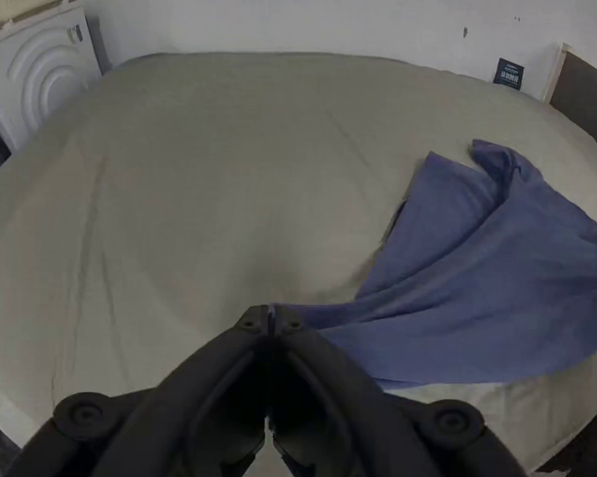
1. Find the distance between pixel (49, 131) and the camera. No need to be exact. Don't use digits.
seventeen inches
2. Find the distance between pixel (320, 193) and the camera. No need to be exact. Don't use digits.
fourteen inches
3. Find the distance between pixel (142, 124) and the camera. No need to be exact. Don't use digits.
seventeen inches
